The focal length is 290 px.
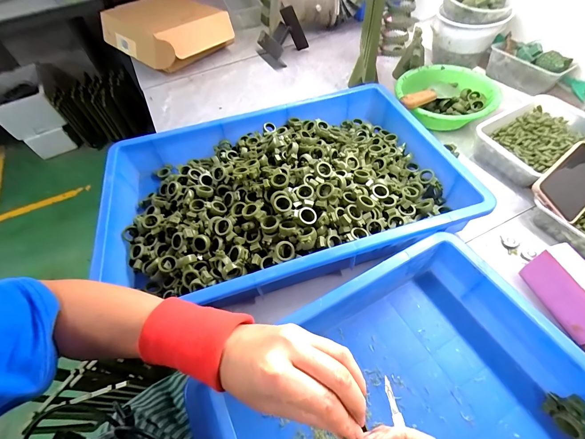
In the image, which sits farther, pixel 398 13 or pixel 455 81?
pixel 455 81

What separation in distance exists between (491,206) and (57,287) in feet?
1.757

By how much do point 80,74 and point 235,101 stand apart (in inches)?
72.71

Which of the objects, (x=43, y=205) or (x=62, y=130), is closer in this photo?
(x=43, y=205)

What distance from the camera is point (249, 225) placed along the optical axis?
0.404 m

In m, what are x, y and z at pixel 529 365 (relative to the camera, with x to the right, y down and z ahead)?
(0.280, 0.173, 0.338)

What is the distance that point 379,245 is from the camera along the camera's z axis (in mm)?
382

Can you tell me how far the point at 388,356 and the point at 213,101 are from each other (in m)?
0.721

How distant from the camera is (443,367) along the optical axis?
35.3cm

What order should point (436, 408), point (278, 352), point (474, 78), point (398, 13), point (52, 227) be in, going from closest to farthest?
point (278, 352), point (436, 408), point (398, 13), point (474, 78), point (52, 227)

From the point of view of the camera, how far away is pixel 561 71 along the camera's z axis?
62.3 centimetres

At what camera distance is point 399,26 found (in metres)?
0.566

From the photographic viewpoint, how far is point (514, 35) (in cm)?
70.1

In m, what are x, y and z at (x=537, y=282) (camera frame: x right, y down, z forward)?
(0.338, 0.088, 0.396)

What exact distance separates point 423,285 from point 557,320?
0.166 metres

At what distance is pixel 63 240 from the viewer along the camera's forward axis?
1.659 metres

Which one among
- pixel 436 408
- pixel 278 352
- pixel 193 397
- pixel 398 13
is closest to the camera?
pixel 278 352

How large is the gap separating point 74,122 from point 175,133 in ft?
5.981

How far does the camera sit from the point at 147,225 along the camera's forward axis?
1.542 ft

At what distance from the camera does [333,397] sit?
21.0cm

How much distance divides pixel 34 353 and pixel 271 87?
726 millimetres

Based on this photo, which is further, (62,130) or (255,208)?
(62,130)

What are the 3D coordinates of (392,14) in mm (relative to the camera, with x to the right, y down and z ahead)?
(188, -386, 538)
